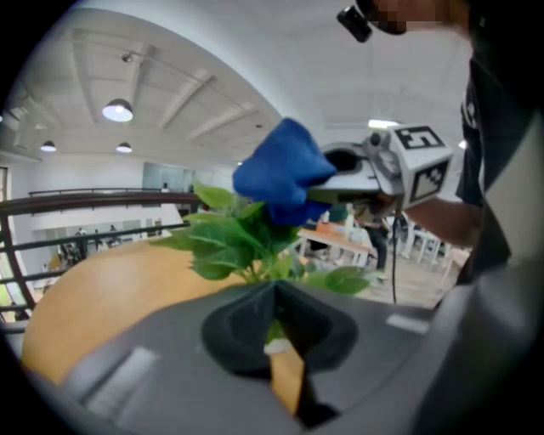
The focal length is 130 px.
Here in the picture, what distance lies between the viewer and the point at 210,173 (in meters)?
6.035

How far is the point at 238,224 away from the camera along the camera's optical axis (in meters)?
0.143

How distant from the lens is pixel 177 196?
74.5 centimetres

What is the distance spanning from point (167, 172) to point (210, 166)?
206.3cm

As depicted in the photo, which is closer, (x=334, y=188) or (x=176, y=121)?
(x=334, y=188)

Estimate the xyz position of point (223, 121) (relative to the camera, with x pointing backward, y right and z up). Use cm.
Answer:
(-346.6, -166.8, 320.1)

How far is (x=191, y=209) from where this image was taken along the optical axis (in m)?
0.851

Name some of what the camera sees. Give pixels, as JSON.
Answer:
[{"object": "leaf", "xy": [230, 242]}]

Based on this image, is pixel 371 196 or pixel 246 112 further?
pixel 246 112

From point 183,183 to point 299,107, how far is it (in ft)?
18.906

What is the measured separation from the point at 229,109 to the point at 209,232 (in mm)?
4274

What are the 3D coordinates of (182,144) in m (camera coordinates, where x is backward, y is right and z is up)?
(-4.361, -3.937, 3.229)

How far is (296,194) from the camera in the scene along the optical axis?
0.382ft

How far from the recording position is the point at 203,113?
9.886 ft

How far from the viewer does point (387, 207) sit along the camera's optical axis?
13.5 cm

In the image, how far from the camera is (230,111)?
295.1cm

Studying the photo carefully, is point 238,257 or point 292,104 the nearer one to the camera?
point 238,257

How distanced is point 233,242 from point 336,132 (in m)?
4.938
